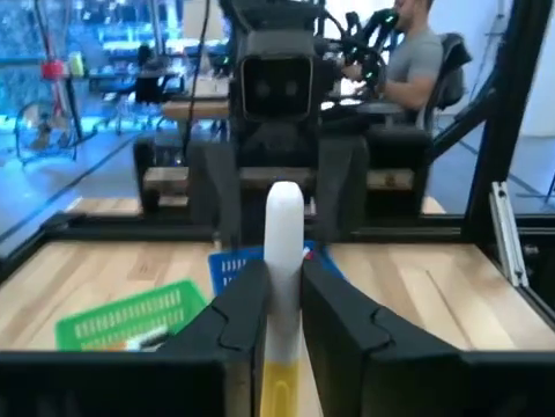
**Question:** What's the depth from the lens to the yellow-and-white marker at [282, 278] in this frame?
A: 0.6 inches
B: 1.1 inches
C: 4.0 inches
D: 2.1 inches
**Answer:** C

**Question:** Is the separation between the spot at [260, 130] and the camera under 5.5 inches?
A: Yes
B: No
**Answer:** B

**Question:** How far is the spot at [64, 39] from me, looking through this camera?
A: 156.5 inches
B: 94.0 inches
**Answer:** A

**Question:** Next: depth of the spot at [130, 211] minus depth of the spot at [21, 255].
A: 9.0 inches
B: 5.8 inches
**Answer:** B

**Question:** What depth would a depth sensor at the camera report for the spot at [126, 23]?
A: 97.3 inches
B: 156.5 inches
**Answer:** B

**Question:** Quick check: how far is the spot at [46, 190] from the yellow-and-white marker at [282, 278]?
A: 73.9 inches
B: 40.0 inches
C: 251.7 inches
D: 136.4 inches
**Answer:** D

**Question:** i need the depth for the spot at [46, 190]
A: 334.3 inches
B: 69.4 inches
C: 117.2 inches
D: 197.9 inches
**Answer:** C

